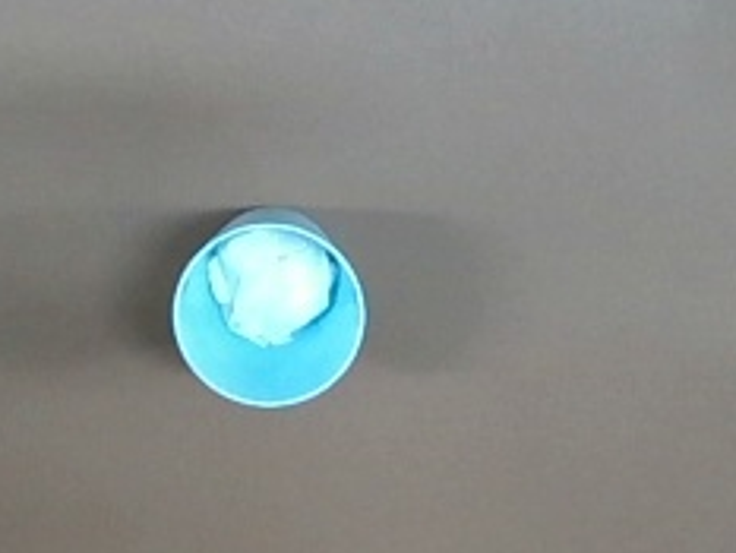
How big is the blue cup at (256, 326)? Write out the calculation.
Actual span ≈ 8.5 cm
Endpoints: (203, 380), (337, 246)
Span in pixels = √((337 − 203)² + (380 − 246)²) = 190 px
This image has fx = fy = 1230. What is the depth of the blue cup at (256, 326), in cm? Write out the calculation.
Depth = focal length × actual span ÷ span in pixels = 1230 × 8.5 ÷ 190 = 55.0 cm
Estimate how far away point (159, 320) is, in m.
0.573
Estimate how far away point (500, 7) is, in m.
0.541
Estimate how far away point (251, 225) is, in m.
0.541
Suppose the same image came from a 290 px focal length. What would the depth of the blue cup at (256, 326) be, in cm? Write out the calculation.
Depth = focal length × actual span ÷ span in pixels = 290 × 8.5 ÷ 190 = 13.0 cm
